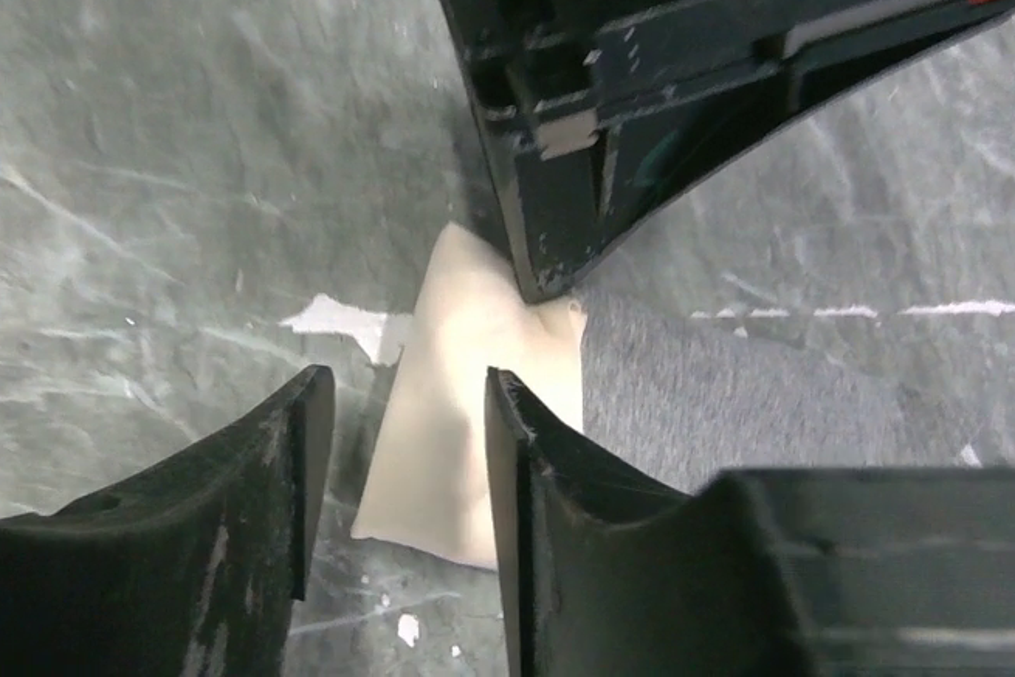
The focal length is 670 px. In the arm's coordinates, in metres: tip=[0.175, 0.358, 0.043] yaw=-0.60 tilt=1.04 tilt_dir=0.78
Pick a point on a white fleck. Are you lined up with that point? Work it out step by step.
White fleck: at (406, 629)
Where the gripper would land if lowered vertically: (370, 388)
Error right in the image ≈ 0.011 m
Error up in the image ≈ -0.065 m
Image right, in the arm's axes = (cos(yaw), sin(yaw)) = (cos(-0.60), sin(-0.60)) = (0.825, -0.565)
Image up, in the arm's axes = (-sin(yaw), cos(yaw)) = (0.565, 0.825)
Move = error right · image right + error up · image up = 0.011 · (0.825, -0.565) + (-0.065) · (0.565, 0.825) = (-0.028, -0.060) m
New position = tip + move = (0.175, 0.358) + (-0.028, -0.060) = (0.147, 0.298) m
Length of the move = √((-0.028)² + (-0.060)²) = 0.066 m
Lined up (within 0.02 m)? 0.066 ≥ 0.02, so no
